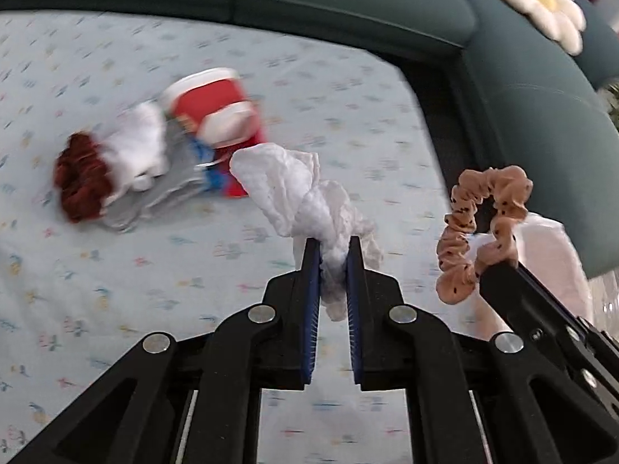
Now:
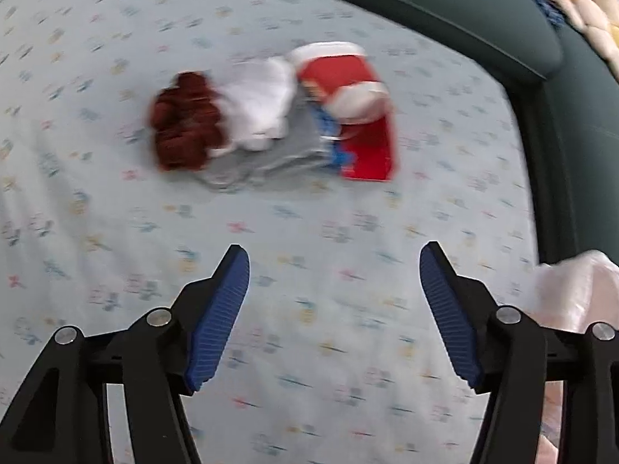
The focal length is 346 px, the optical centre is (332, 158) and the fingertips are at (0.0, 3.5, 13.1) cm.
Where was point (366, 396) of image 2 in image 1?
[286, 396]
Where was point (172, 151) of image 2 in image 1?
[74, 206]
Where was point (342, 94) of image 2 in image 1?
[208, 122]
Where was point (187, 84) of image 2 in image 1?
[75, 146]
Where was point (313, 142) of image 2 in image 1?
[189, 172]
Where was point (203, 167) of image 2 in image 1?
[102, 214]
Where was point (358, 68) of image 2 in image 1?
[228, 91]
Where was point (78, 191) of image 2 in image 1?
[12, 255]
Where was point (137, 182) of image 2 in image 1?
[55, 238]
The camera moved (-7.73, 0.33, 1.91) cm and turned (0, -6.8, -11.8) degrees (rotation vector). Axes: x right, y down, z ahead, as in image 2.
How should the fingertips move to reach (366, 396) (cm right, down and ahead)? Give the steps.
In image 1: (286, 396)
Lens distortion: too large to triangulate
Estimated depth ≈ 22.8 cm
Right of the camera ≈ 2.7 cm
Down from the camera ≈ 19.1 cm
Offset = (right, down, depth) - fingertips = (2.7, 19.1, 22.8) - (0.0, 3.5, 13.1) = (2.7, 15.6, 9.7) cm
Between the fingers? no
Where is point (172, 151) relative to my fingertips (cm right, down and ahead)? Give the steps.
In image 1: (74, 206)
Lens distortion: too large to triangulate
Estimated depth ≈ 24.3 cm
Right of the camera ≈ -12.1 cm
Down from the camera ≈ -0.5 cm
Offset = (right, down, depth) - fingertips = (-12.1, -0.5, 24.3) - (0.0, 3.5, 13.1) = (-12.1, -4.0, 11.2) cm
Between the fingers? no
